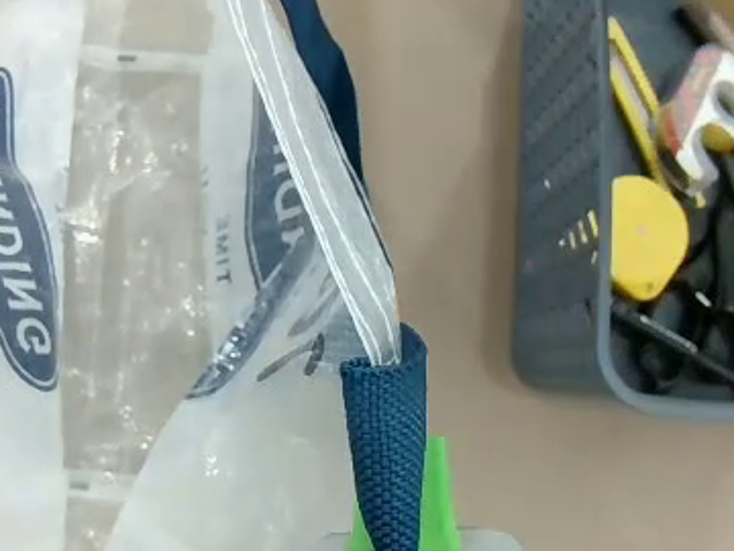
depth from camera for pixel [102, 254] ~33.9 centimetres.
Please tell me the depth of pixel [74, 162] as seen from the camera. ~34.2 centimetres.
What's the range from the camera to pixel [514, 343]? ~35.9 centimetres.
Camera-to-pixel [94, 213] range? ~34.0 centimetres.
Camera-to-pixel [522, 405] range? ~37.3 centimetres.
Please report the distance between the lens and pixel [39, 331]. ~32.5 centimetres.
